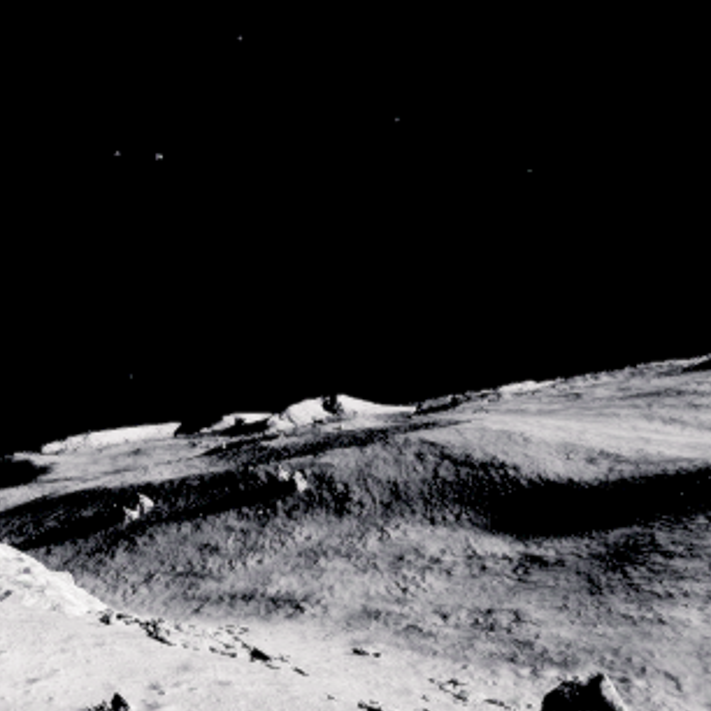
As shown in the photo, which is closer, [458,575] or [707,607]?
[707,607]

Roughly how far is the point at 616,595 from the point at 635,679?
17562mm

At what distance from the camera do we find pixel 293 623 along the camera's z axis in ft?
189

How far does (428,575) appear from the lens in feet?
228

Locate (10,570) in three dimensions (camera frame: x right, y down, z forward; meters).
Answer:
(-16.44, 10.35, 36.04)

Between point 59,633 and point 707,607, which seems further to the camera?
point 707,607

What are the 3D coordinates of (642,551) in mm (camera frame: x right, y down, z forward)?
(24048, 16574, 62658)

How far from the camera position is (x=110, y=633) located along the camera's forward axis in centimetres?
2995

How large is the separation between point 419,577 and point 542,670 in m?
31.2

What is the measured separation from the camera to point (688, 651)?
124 ft

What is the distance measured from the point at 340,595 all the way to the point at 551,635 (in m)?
24.1

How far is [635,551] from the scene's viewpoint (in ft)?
208

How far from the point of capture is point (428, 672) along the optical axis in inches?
1487

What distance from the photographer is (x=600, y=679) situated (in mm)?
28261

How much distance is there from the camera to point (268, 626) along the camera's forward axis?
2213 inches

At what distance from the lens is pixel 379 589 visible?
6632cm

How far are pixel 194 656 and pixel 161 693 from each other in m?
7.19

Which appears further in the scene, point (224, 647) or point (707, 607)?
point (707, 607)

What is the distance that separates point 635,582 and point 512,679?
2191 cm

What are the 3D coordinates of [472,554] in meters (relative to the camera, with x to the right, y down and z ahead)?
(11.90, 20.21, 75.67)

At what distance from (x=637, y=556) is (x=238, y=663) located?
4254 cm

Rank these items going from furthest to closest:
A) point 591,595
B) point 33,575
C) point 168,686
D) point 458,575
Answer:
point 458,575
point 591,595
point 33,575
point 168,686

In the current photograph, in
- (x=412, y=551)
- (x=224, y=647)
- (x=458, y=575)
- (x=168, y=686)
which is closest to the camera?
(x=168, y=686)
